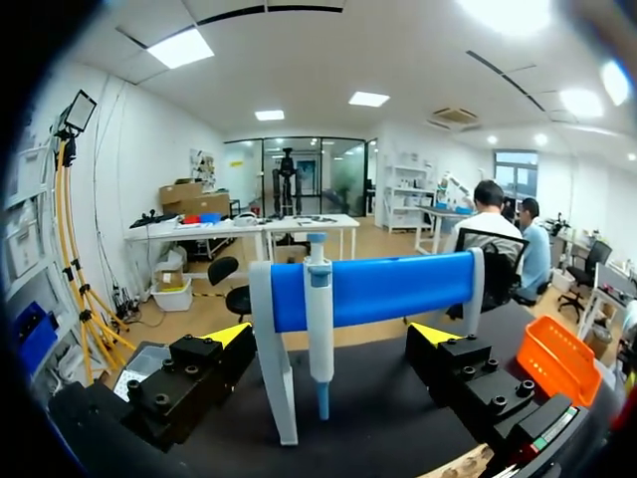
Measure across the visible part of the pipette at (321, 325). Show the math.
True span ≈ 2.3 cm
Opposite edges: (306, 326), (332, 325)
Apparent span = sqrt((332 - 306)^2 + (326 - 325)^2) = 26 px
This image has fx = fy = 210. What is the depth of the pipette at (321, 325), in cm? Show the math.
Depth = focal length * true span / apparent span = 210 * 2.3 / 26 = 18.6 cm
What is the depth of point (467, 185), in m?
4.54
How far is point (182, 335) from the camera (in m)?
1.32
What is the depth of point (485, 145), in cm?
406.5
